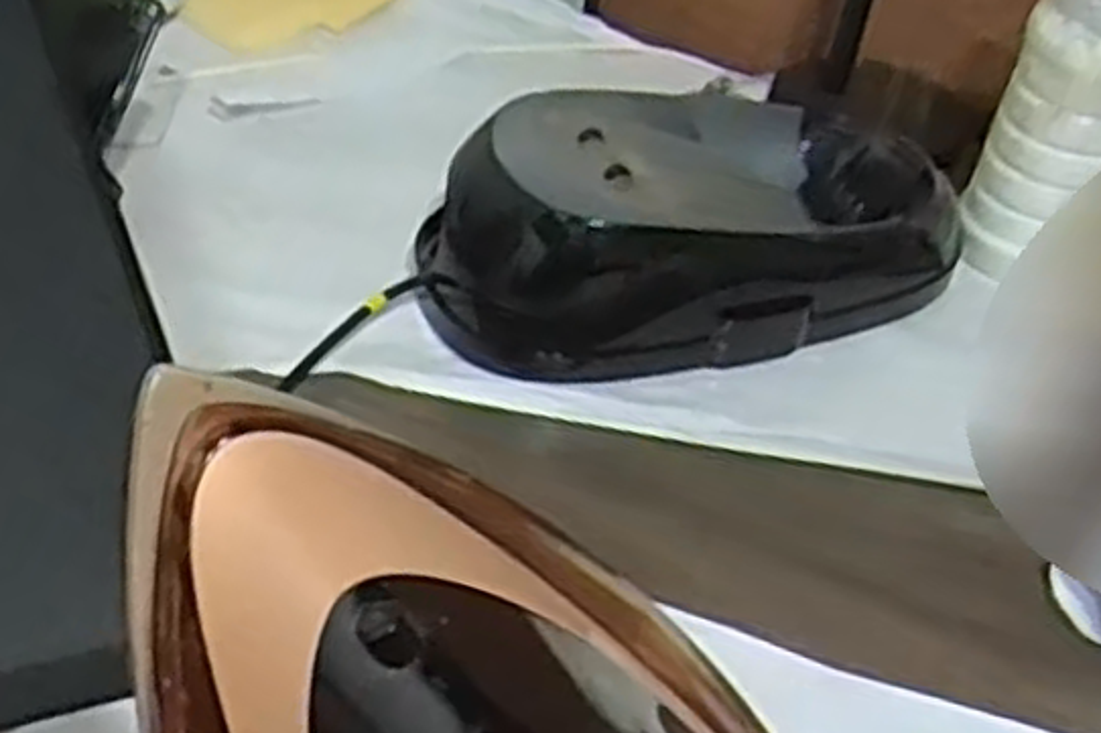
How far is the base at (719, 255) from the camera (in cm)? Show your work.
Edges: (414, 238), (959, 234)
Real span ≈ 29.4 cm
Span in the image = √((959 − 414)² + (238 − 234)²) = 545 px
Focal length ≈ 1360 px
Depth = focal length × real span ÷ span in the image = 1360 × 29.4 ÷ 545 = 73.4 cm
